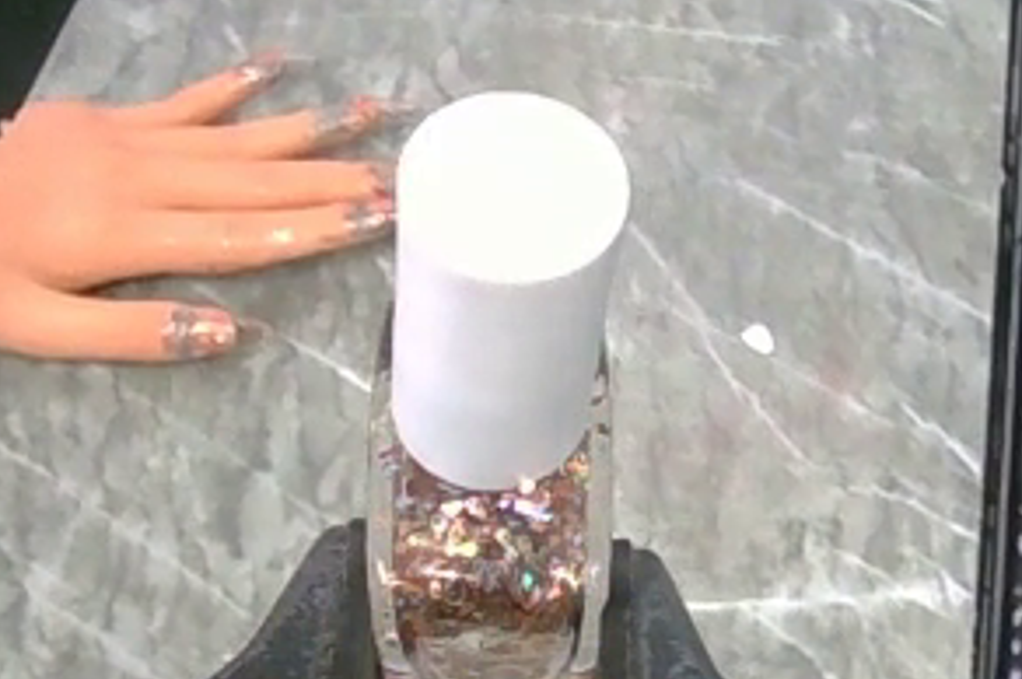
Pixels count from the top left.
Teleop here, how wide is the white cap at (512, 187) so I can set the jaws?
0.5 inches.
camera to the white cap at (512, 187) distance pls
3.9 inches.
